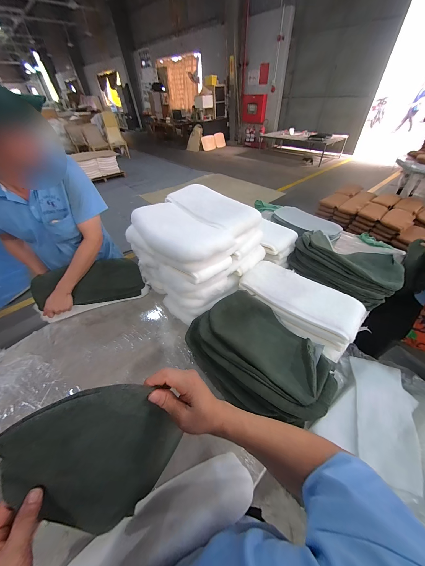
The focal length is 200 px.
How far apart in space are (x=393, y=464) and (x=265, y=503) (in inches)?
25.21

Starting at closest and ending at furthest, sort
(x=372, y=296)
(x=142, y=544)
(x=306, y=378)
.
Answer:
(x=142, y=544) → (x=306, y=378) → (x=372, y=296)

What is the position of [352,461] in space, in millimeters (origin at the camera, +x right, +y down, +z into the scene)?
(202, 258, 289)

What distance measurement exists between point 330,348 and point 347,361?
2.096 ft

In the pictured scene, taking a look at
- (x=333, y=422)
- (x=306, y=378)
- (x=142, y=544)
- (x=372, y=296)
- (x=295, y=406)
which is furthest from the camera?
(x=333, y=422)

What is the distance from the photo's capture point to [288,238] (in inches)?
42.63

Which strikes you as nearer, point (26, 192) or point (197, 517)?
point (197, 517)

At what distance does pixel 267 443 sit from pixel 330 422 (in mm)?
990

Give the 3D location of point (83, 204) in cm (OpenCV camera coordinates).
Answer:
(-51.1, -31.2, 79.4)

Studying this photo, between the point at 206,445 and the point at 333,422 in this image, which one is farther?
the point at 333,422

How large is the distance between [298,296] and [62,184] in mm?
980

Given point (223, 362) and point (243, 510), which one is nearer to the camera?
point (243, 510)

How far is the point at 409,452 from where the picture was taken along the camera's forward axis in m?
0.90

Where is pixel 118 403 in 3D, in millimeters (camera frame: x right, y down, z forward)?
(-125, 159, 267)

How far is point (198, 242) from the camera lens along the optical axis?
2.059 ft

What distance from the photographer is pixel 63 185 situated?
729 millimetres

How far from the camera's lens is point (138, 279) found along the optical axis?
1000 millimetres

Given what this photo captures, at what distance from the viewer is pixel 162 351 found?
2.779ft

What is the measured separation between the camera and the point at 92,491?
0.32 meters

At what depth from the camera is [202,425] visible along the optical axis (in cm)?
31.0

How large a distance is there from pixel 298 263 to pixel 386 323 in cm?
82.2

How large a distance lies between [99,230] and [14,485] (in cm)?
80.2

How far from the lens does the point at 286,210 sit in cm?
155.3
